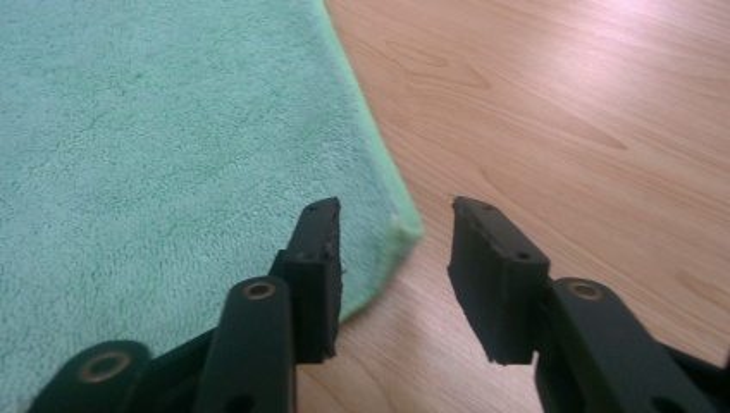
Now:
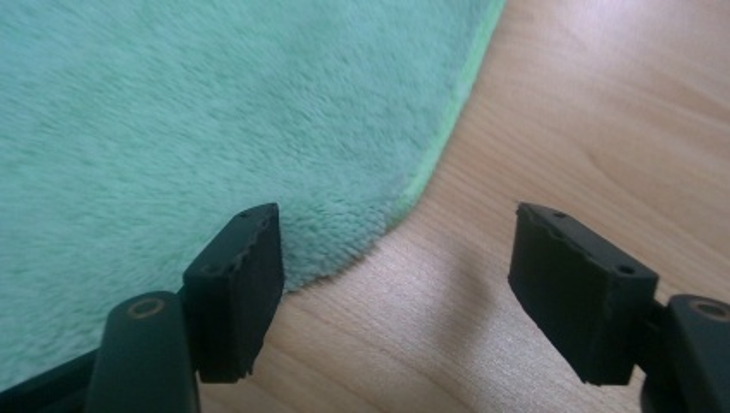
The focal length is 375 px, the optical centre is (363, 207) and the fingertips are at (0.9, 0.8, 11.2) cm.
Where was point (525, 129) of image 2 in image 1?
[430, 151]
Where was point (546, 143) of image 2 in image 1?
[446, 162]
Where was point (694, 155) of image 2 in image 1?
[571, 170]
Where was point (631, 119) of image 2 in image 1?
[516, 142]
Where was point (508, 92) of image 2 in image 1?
[420, 122]
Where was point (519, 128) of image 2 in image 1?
[424, 150]
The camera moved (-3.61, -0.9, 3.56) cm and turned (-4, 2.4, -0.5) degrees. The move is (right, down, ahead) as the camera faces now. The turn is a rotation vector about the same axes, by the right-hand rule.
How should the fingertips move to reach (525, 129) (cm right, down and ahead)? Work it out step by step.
Same point in image 1: (430, 151)
Lens distortion: small
Corrected for the turn = (430, 151) rotated by (4, -2.4, 0.5) degrees = (415, 125)
Parallax in x = 415 - 525 = -110 px
Pixels from centre = 415 - 363 = 52 px
Depth = (focal length * move right - pixels from centre * move ahead) / parallax = (375 * (-3.61) - 52 * 3.56) / (-110) = (-1353.75 - 185.12) / (-110) = -1538.87 / (-110) = 14.0 cm
Right of the camera = (x - centre x) * depth / focal length = (525 - 363) * 14.0 / 375 = 6.0 cm
Down from the camera = (y - centre y) * depth / focal length = (129 - 207) * 14.0 / 375 = -2.9 cm
Offset = (right, down, depth) - fingertips = (6.0, -2.9, 14.0) - (0.9, 0.8, 11.2) = (5.1, -3.7, 2.8) cm
Is that point where the fingertips would close? no
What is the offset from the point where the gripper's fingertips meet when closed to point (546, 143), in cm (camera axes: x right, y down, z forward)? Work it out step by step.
Same point in image 1: (446, 162)
Lens distortion: small
Corrected for the turn = (446, 162) rotated by (4, -2.4, 0.5) degrees = (431, 136)
Parallax in x = 431 - 546 = -115 px
Pixels from centre = 431 - 363 = 68 px
Depth = (focal length * move right - pixels from centre * move ahead) / parallax = (375 * (-3.61) - 68 * 3.56) / (-115) = (-1353.75 - 242.08) / (-115) = -1595.83 / (-115) = 13.9 cm
Right of the camera = (x - centre x) * depth / focal length = (546 - 363) * 13.9 / 375 = 6.8 cm
Down from the camera = (y - centre y) * depth / focal length = (143 - 207) * 13.9 / 375 = -2.4 cm
Offset = (right, down, depth) - fingertips = (6.8, -2.4, 13.9) - (0.9, 0.8, 11.2) = (5.9, -3.2, 2.7) cm
Is that point where the fingertips would close? no
